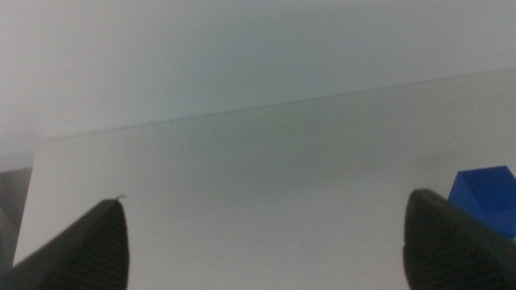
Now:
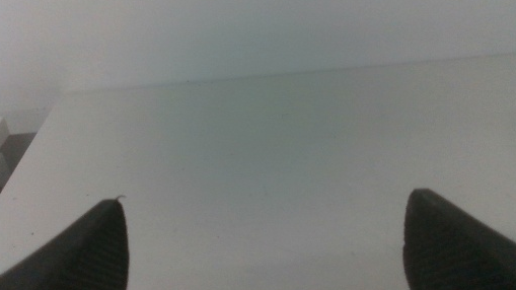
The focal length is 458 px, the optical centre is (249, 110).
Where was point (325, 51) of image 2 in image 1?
[272, 90]
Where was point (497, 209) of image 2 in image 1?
[390, 262]
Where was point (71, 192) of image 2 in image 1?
hidden
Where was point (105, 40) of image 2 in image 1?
[78, 99]
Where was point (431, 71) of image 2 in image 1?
[359, 103]
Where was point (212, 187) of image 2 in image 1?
[184, 249]
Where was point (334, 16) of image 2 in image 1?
[277, 66]
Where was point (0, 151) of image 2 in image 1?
[0, 204]
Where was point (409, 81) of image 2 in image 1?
[340, 117]
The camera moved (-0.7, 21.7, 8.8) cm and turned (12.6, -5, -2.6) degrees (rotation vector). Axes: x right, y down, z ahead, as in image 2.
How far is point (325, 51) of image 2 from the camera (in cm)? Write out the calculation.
Match in image 1: (272, 90)
Lens distortion: small
Corrected for the turn = (272, 90) rotated by (-12.6, 5, 2.6) degrees = (312, 194)
Shift in y = 194 - 51 = 143 px
Pixels from centre = 194 - 110 = 84 px
Depth = (focal length * move down - pixels from centre * move ahead) / shift = (458 * 21.7 - 84 * 8.8) / 143 = (9938.6 - 739.2) / 143 = 9199.4 / 143 = 64.3 cm
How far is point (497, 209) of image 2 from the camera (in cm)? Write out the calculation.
Match in image 1: (390, 262)
Lens distortion: small
Corrected for the turn = (390, 262) rotated by (-12.6, 5, 2.6) degrees = (443, 401)
Shift in y = 401 - 209 = 192 px
Pixels from centre = 401 - 110 = 291 px
Depth = (focal length * move down - pixels from centre * move ahead) / shift = (458 * 21.7 - 291 * 8.8) / 192 = (9938.6 - 2560.8) / 192 = 7377.8 / 192 = 38.4 cm
